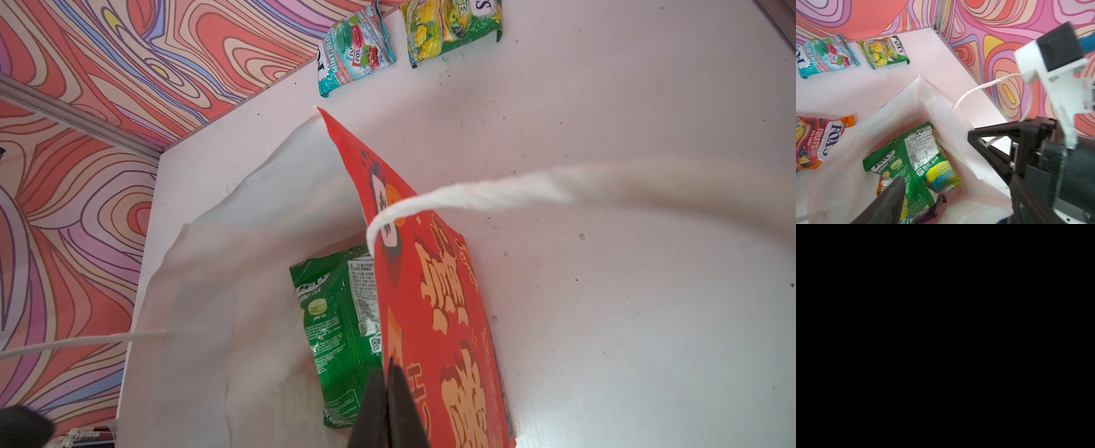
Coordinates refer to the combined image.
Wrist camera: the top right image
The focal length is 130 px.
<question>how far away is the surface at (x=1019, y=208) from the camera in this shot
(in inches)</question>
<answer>2.8in</answer>
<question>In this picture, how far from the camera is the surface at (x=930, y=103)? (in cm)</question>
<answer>22.7cm</answer>
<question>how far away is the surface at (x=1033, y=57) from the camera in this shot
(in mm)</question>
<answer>110mm</answer>
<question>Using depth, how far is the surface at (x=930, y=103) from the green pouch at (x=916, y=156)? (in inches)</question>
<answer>4.0in</answer>
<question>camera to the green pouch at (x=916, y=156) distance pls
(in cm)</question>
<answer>25.6cm</answer>
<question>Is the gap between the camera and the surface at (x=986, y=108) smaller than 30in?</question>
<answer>yes</answer>
